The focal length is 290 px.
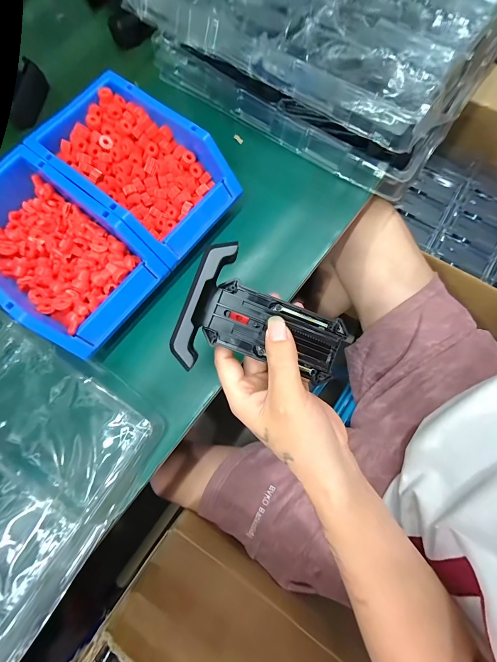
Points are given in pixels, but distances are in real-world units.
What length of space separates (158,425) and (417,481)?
29.4cm

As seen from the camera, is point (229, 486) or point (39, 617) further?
point (229, 486)

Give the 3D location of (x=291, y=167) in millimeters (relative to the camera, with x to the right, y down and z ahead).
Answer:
(54, -207, 369)

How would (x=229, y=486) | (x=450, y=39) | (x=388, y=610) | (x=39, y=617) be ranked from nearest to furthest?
(x=388, y=610) → (x=39, y=617) → (x=450, y=39) → (x=229, y=486)

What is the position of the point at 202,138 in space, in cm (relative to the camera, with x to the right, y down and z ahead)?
(-4.5, -18.9, 28.6)

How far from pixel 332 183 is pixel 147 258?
0.243 meters

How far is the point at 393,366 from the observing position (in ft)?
1.443

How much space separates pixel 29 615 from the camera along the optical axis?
23.8cm

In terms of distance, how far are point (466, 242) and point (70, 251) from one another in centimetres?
73.7

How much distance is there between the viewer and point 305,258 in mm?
334

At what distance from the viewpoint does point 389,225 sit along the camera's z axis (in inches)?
15.18

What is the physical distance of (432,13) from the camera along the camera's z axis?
1.086 ft

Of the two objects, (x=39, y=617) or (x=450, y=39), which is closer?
(x=39, y=617)

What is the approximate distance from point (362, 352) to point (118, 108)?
47.5 cm

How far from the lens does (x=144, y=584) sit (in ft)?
0.989

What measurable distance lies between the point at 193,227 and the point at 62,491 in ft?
0.938

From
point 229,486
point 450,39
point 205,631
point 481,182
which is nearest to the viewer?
point 205,631

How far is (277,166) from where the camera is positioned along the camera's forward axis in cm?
36.9

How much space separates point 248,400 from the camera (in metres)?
0.216

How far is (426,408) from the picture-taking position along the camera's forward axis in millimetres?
399

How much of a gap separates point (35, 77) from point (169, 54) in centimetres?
19.6

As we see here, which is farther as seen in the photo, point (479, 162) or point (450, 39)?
point (479, 162)

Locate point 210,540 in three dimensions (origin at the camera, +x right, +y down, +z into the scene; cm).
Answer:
(-5.8, 31.7, 44.1)
